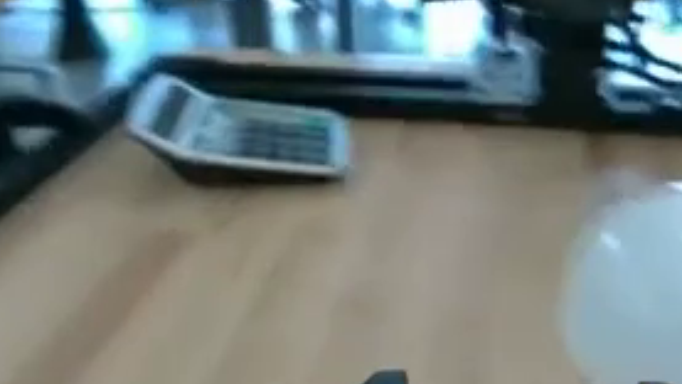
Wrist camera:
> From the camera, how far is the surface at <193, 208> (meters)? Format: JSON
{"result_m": 0.539}
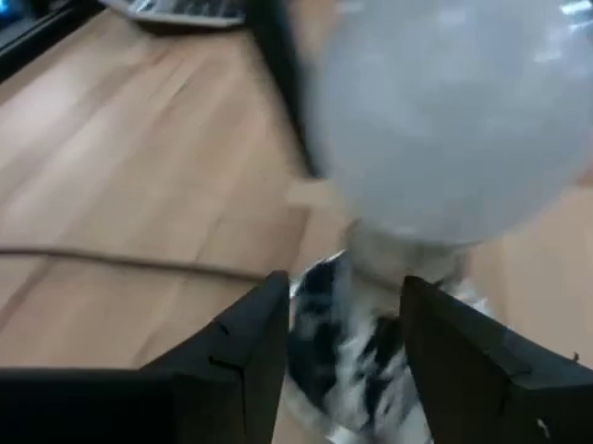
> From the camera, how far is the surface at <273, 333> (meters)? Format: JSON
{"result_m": 0.081}
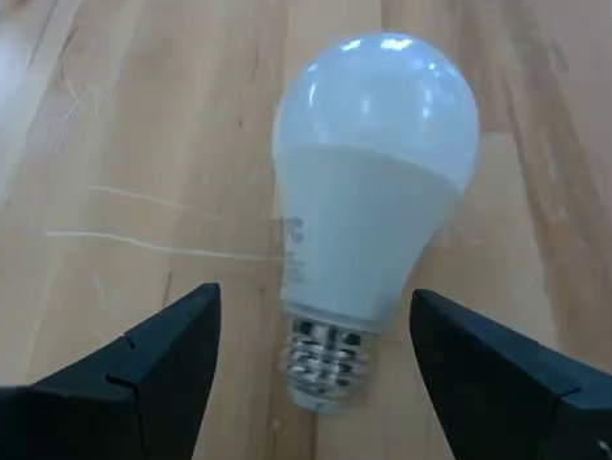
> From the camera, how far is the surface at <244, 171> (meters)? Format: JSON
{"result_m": 0.155}
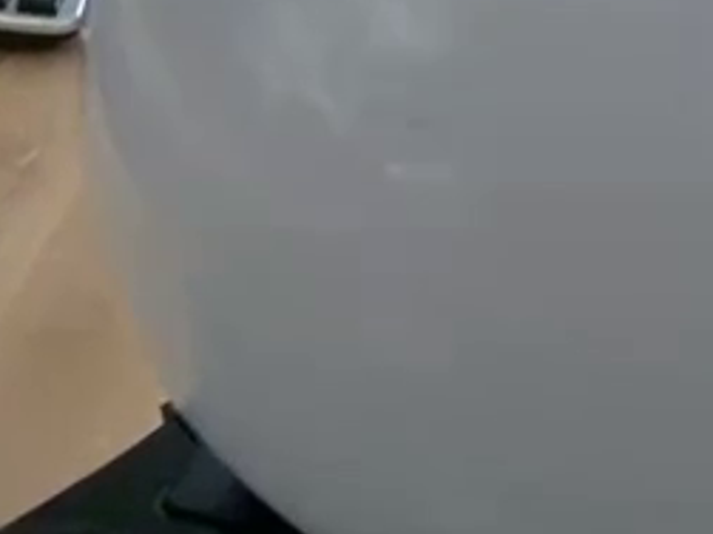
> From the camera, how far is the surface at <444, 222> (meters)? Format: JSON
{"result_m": 0.051}
